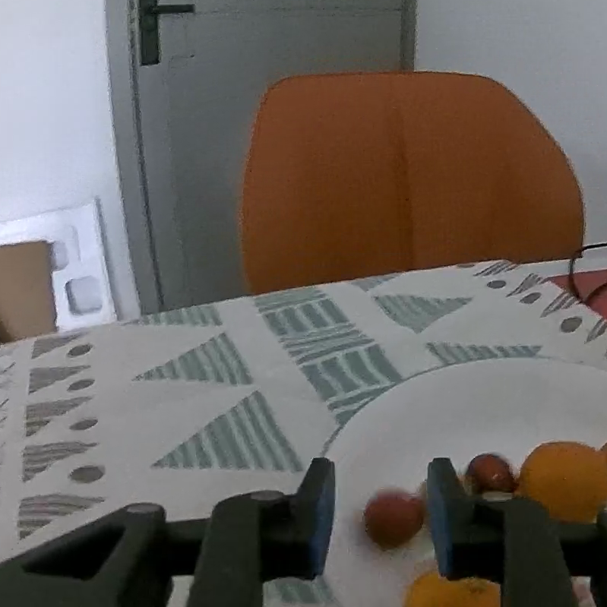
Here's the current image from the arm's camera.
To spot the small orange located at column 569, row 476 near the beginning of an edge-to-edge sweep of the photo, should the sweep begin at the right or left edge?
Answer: right
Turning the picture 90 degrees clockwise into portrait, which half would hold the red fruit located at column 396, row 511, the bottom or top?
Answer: bottom
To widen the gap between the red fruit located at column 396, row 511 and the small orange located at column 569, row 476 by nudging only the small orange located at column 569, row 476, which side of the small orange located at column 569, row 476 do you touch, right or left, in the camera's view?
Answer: left
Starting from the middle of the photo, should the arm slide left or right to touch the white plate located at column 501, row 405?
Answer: right
